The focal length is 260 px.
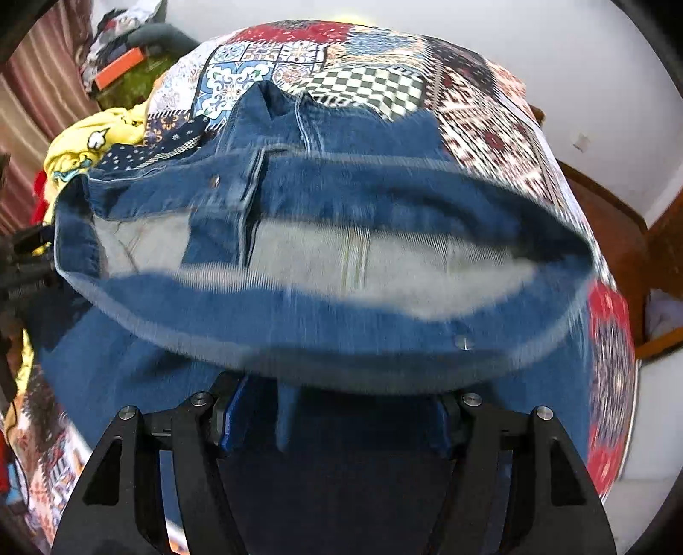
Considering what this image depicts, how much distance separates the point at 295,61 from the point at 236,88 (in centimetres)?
10.6

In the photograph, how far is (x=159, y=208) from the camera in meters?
0.158

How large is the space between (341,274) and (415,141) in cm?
12.2

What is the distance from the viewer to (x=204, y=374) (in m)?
0.113

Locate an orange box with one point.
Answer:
(120, 68)

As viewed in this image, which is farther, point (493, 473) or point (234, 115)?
point (234, 115)

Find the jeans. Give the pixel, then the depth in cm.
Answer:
(342, 192), 14.0 cm

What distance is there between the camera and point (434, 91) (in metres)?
0.265

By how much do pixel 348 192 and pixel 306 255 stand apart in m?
0.042

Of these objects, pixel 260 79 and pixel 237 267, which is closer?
pixel 237 267

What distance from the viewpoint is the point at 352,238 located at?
138 millimetres

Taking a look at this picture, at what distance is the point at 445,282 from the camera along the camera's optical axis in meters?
0.128

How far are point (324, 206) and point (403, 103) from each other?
0.223 m

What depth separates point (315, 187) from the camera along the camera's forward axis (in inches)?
5.51

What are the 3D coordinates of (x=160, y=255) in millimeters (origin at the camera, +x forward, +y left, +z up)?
(144, 113, 17)

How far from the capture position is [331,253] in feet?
0.444

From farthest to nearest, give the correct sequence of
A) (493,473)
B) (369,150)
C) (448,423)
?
1. (369,150)
2. (448,423)
3. (493,473)

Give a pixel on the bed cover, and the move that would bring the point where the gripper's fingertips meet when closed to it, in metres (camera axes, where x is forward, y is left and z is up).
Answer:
(491,120), offset (0.148, -0.227, 0.271)

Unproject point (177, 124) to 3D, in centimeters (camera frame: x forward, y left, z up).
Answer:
(32.2, 26.1, 26.1)

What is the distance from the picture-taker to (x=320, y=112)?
173 mm
